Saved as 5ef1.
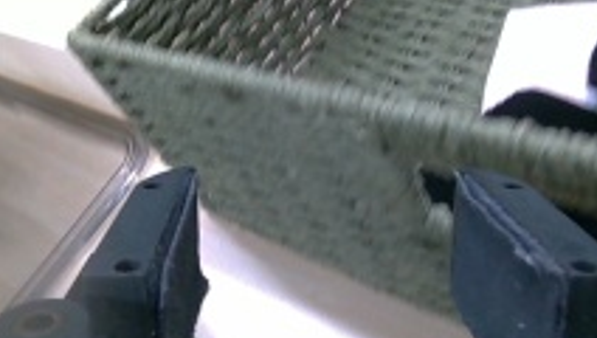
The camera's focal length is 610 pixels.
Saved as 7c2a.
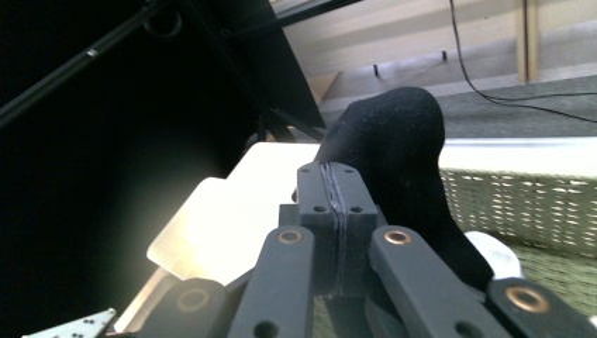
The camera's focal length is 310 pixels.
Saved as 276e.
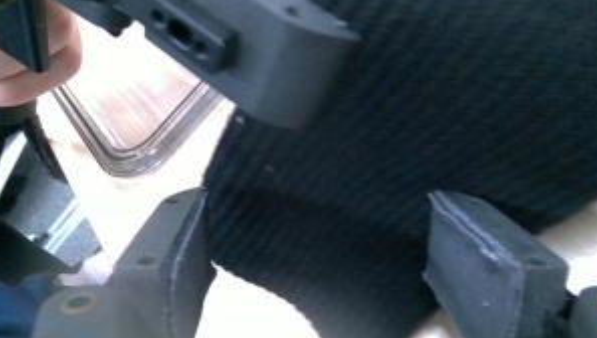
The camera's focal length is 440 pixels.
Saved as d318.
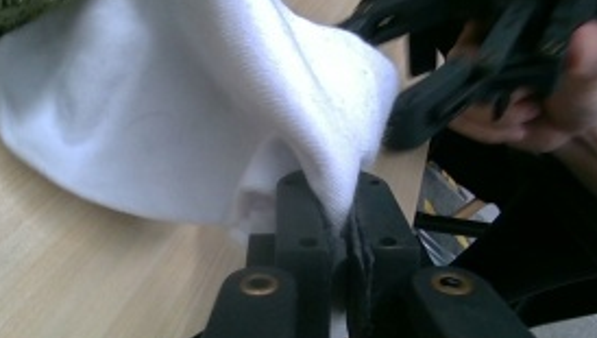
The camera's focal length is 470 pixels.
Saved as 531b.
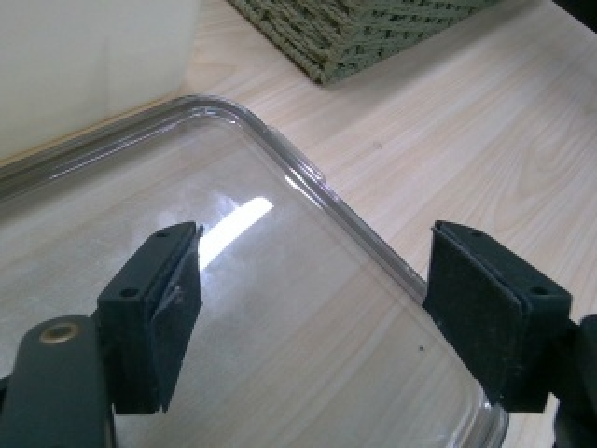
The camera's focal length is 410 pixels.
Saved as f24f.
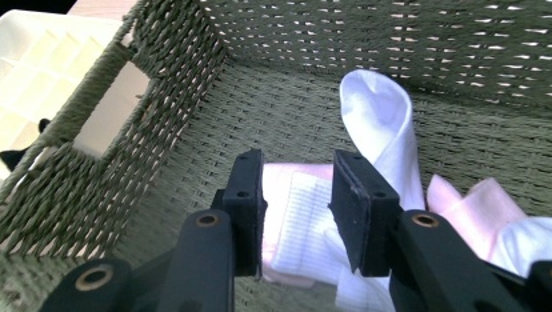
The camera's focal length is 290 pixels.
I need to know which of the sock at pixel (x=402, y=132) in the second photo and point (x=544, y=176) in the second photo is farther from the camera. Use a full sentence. Comparing point (x=544, y=176) in the second photo and the sock at pixel (x=402, y=132) in the second photo, the more distant object is point (x=544, y=176) in the second photo.
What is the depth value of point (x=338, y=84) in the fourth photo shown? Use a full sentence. In camera coordinates, point (x=338, y=84) in the fourth photo shown has a depth of 4.6 in.
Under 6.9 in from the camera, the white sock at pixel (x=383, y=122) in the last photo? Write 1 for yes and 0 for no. 0
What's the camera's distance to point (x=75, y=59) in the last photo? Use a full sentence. Along the camera's viewing axis, point (x=75, y=59) in the last photo is 14.2 in out.
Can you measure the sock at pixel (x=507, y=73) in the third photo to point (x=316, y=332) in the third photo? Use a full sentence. The 3D distance between the sock at pixel (x=507, y=73) in the third photo and point (x=316, y=332) in the third photo comes to 3.3 in.
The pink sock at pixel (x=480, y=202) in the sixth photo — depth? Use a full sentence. The camera's distance to the pink sock at pixel (x=480, y=202) in the sixth photo comes out to 6.7 in.
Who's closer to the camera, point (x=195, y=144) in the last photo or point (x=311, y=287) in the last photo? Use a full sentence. Of point (x=195, y=144) in the last photo and point (x=311, y=287) in the last photo, the one in front from the camera's view is point (x=311, y=287) in the last photo.
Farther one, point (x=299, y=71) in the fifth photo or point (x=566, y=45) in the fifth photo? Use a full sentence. Between point (x=299, y=71) in the fifth photo and point (x=566, y=45) in the fifth photo, the object deeper in the scene is point (x=566, y=45) in the fifth photo.
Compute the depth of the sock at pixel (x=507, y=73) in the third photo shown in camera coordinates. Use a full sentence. By my estimate, the sock at pixel (x=507, y=73) in the third photo shown is 3.9 in from the camera.
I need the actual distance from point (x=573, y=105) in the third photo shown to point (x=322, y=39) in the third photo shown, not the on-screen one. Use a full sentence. The distance of point (x=573, y=105) in the third photo shown from point (x=322, y=39) in the third photo shown is about 2.5 in.
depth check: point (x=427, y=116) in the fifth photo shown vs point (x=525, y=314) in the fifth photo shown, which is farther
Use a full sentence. Of the two, point (x=427, y=116) in the fifth photo shown and point (x=525, y=314) in the fifth photo shown, the farther is point (x=427, y=116) in the fifth photo shown.
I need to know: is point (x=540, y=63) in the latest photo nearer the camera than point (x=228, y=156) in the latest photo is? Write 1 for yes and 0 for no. 1
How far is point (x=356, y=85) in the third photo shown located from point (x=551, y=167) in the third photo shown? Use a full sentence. The 3D distance between point (x=356, y=85) in the third photo shown and point (x=551, y=167) in the third photo shown comes to 2.0 in.
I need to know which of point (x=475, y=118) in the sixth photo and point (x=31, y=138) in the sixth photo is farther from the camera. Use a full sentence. Ranking point (x=475, y=118) in the sixth photo and point (x=31, y=138) in the sixth photo by depth, the farther comes out as point (x=31, y=138) in the sixth photo.
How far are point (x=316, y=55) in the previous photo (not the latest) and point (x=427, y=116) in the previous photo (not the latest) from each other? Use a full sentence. Between point (x=316, y=55) in the previous photo (not the latest) and point (x=427, y=116) in the previous photo (not the latest), the distance is 3.4 in.
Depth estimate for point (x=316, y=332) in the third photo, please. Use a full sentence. Point (x=316, y=332) in the third photo appears at a camera distance of 5.0 in.
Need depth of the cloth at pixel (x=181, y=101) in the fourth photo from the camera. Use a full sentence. The image puts the cloth at pixel (x=181, y=101) in the fourth photo at a depth of 5.4 in.
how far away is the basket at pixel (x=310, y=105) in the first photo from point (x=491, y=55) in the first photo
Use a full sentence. In the real scene, point (x=491, y=55) in the first photo and the basket at pixel (x=310, y=105) in the first photo are separated by 6.7 in, point to point.
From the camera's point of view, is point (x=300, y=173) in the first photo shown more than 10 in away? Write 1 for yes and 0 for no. 0
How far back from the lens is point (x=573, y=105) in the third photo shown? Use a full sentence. In camera coordinates, point (x=573, y=105) in the third photo shown has a depth of 4.0 in.
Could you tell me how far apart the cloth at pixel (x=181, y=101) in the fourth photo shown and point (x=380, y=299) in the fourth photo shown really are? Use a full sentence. The segment joining the cloth at pixel (x=181, y=101) in the fourth photo shown and point (x=380, y=299) in the fourth photo shown has a length of 3.4 in.
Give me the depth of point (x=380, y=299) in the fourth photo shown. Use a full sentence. The distance between the lens and point (x=380, y=299) in the fourth photo shown is 3.1 in.
